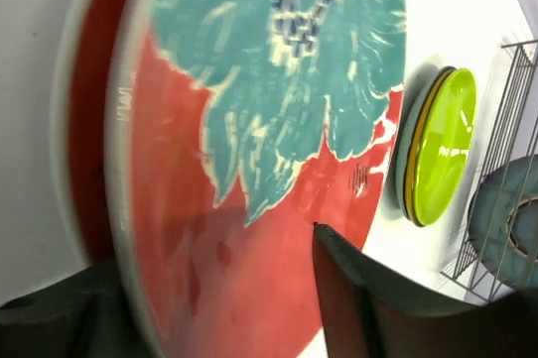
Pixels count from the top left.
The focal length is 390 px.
range to the lime green plate at pixel (442, 158) from gripper tips: 31 cm
